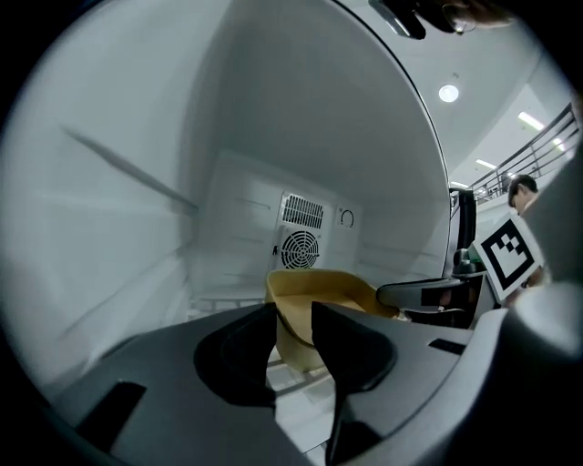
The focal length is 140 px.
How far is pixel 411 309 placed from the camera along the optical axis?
0.395ft

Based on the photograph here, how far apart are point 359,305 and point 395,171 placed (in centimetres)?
19.3

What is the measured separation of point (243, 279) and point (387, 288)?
0.22m

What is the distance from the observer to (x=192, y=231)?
143 millimetres

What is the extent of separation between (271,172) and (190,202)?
0.14m

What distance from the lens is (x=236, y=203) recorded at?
0.20 metres

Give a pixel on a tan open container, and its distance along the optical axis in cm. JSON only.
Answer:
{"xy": [323, 291], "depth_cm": 17.3}

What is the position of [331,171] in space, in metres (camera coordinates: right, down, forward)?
(0.059, -0.100, 0.203)

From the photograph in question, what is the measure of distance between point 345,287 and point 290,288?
0.260ft

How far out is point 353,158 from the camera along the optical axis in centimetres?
15.8

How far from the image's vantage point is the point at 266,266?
0.765ft

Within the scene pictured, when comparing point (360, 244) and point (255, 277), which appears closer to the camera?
point (255, 277)

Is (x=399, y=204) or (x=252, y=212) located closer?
(x=252, y=212)

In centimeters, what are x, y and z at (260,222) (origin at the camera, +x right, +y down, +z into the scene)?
(-5.5, -2.0, 22.0)

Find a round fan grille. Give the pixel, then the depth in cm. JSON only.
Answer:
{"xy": [298, 248], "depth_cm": 25.0}

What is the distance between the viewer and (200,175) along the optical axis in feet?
0.40

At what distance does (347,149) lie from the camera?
0.468 feet

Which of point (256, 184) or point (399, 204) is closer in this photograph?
point (256, 184)

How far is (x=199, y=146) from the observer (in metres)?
0.09
